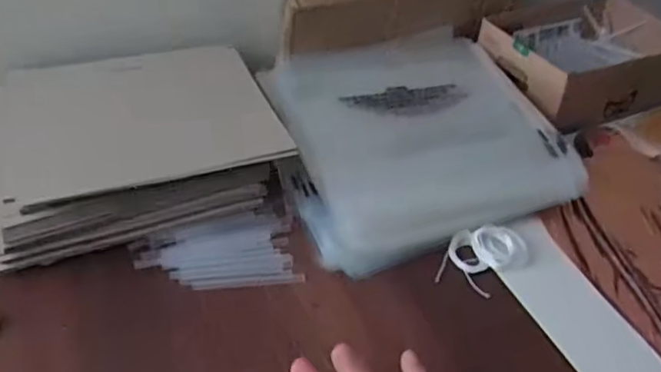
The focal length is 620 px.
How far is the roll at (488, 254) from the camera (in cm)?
45.5
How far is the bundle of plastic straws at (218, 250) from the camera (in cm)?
45.3
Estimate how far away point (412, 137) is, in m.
0.509
